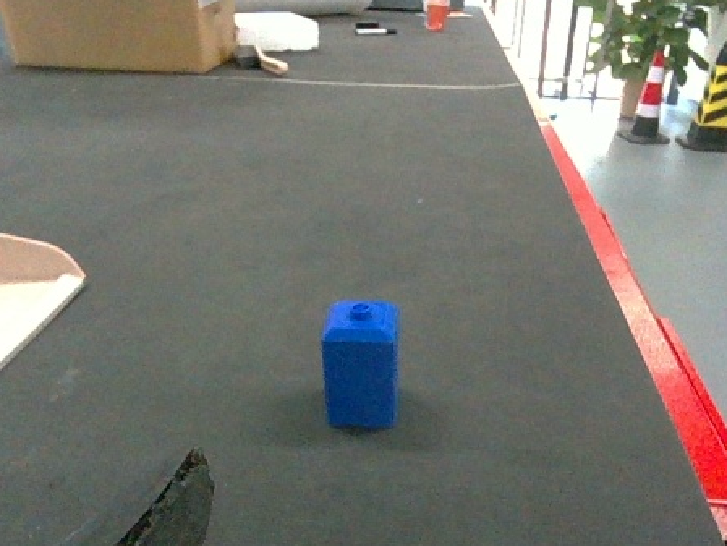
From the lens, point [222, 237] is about 723 millimetres away.
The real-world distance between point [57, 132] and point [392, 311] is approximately 907 millimetres.
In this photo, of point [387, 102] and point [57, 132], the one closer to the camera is point [57, 132].
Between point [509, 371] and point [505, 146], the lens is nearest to point [509, 371].
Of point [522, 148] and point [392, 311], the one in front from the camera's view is point [392, 311].
